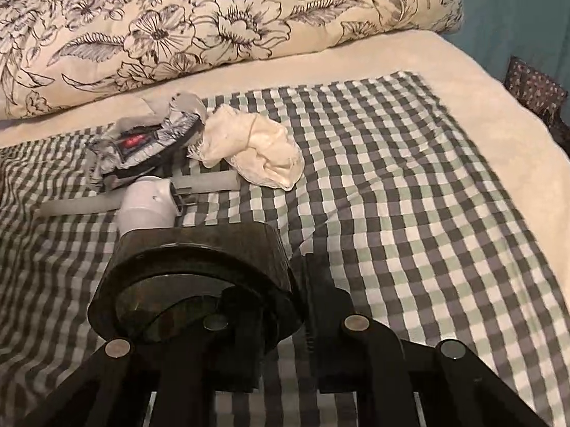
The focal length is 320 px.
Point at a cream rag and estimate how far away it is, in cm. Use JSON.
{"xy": [254, 144], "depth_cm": 24.6}
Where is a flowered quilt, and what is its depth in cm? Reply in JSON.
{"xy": [168, 0], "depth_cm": 39.0}
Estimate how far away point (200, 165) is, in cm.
27.9
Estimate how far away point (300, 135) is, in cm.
28.7
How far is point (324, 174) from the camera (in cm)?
25.0
